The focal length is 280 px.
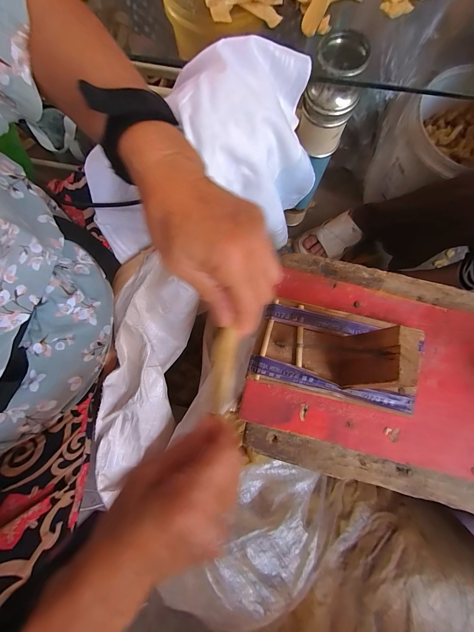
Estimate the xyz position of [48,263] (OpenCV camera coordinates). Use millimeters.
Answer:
(-196, -55, 291)

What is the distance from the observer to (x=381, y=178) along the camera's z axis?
72.6cm

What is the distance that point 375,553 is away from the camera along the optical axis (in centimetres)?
45.4

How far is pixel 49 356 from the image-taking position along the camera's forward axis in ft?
0.969

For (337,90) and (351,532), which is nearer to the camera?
(337,90)

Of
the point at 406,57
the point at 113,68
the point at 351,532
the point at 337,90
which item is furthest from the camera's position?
the point at 406,57

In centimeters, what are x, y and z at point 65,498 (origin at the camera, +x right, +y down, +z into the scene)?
(-22.2, 23.6, 36.0)

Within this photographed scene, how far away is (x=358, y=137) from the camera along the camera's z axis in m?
0.687

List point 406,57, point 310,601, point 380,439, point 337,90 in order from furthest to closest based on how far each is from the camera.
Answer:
point 406,57 > point 310,601 > point 337,90 > point 380,439

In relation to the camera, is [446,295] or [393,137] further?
[393,137]

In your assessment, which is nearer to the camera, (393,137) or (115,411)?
(115,411)

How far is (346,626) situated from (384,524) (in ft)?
0.502

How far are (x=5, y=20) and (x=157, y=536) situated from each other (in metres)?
0.346

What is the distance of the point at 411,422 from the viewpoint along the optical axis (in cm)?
28.1

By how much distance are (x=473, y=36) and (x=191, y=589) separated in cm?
109.1

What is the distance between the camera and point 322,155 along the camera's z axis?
18.96 inches

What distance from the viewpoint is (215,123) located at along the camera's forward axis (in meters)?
0.300

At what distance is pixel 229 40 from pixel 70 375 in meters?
0.404

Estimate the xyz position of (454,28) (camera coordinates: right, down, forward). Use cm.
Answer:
(43.5, -57.4, 55.7)

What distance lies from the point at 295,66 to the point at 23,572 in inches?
24.67

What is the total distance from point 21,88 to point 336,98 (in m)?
0.371

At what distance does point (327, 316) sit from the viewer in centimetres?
28.2

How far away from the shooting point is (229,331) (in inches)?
8.38
